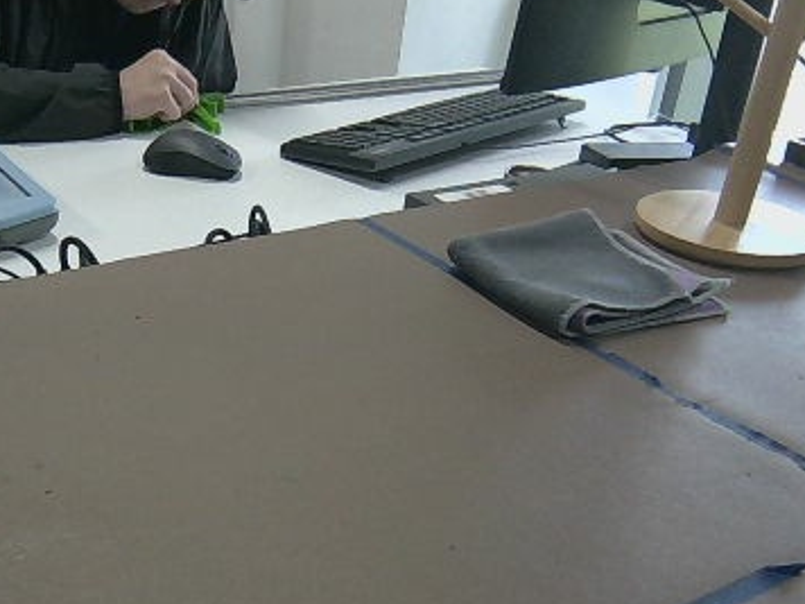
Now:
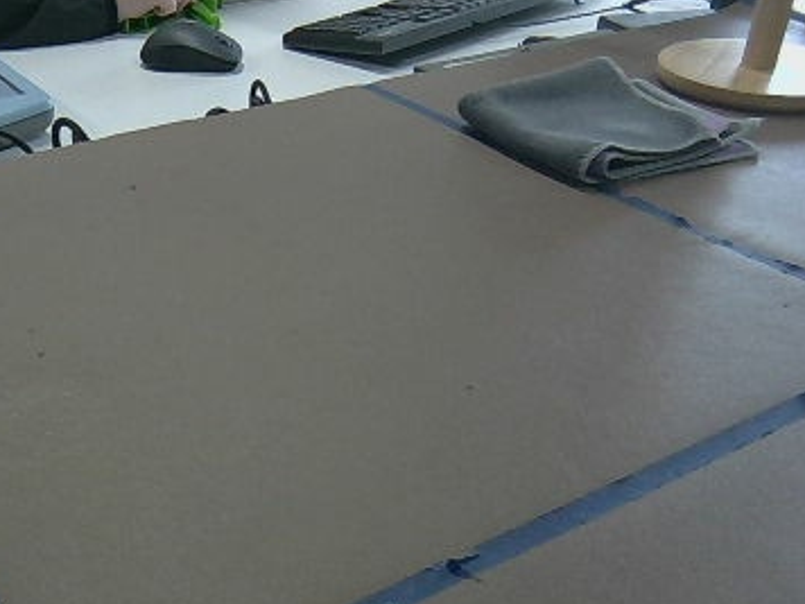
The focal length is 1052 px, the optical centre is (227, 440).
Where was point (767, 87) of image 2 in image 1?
[738, 243]
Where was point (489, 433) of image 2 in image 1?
[470, 597]
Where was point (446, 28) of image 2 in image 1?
[436, 148]
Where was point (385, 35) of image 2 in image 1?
[378, 153]
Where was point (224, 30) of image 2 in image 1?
[225, 137]
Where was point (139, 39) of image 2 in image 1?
[142, 141]
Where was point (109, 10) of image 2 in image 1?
[115, 111]
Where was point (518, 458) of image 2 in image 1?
out of view
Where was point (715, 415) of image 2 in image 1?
[681, 588]
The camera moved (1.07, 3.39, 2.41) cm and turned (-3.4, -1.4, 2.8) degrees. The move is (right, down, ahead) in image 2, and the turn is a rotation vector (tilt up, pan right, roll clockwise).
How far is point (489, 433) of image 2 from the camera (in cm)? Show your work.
Same point in image 1: (470, 597)
Lens distortion: small
Without the rotation = (470, 597) rotated by (3.4, 1.4, -2.8) degrees = (501, 522)
Shift in y = 522 - 433 = 89 px
Pixels from centre = 522 - 440 = 82 px
Depth = (focal length × move down - pixels from centre × move ahead) / shift = (1052 × 3.39 - 82 × 2.41) / 89 = (3566.28 - 197.62) / 89 = 3368.66 / 89 = 37.9 cm
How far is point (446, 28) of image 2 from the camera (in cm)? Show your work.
Same point in image 1: (436, 148)
Lens distortion: small
Without the rotation = (436, 148) rotated by (3.4, 1.4, -2.8) degrees = (451, 67)
Shift in y = 67 - 28 = 39 px
Pixels from centre = 67 - 440 = -373 px
Depth = (focal length × move down - pixels from centre × move ahead) / shift = (1052 × 3.39 - (-373) × 2.41) / 39 = (3566.28 - (-898.93)) / 39 = 4465.21 / 39 = 114.5 cm
